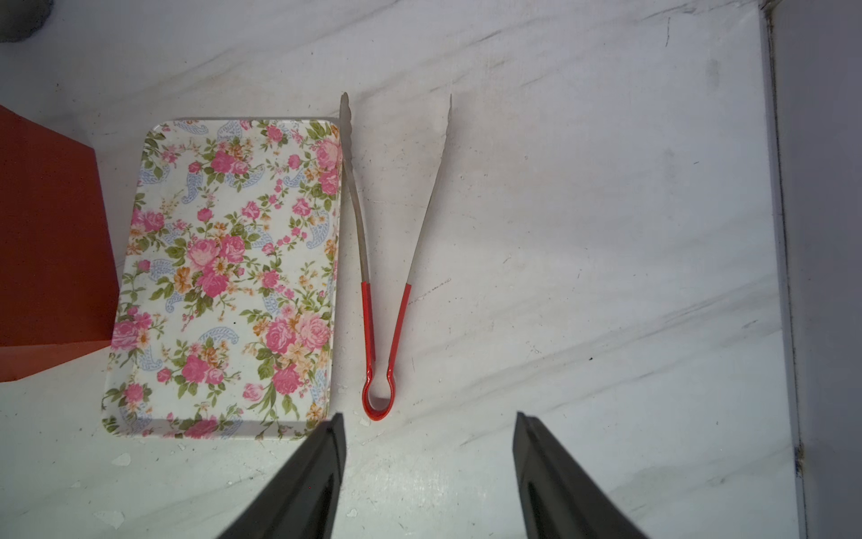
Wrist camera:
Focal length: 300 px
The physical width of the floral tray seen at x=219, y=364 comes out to 21 cm.
